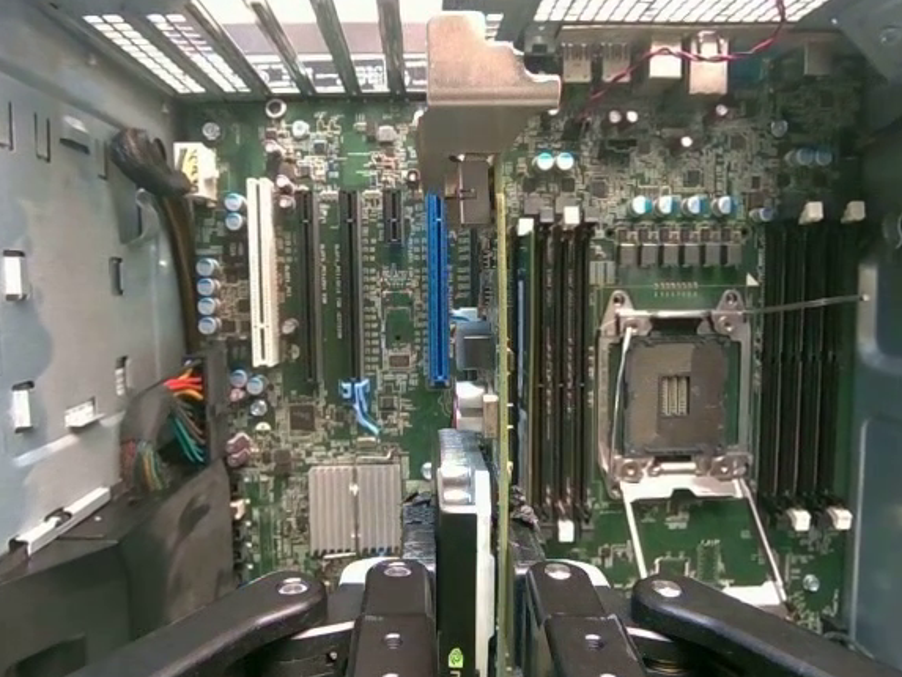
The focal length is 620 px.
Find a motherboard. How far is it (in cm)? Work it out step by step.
Position in the image: (674, 216)
Opposite edges: (225, 340), (850, 340)
Size in pixels = 850 - 225 = 625 px
True size ≈ 30.7 cm
Distance = focal length · true size / size in pixels = 620 · 30.7 / 625 = 30.5 cm
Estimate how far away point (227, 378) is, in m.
0.29
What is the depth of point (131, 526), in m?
0.20
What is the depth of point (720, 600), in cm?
9.6
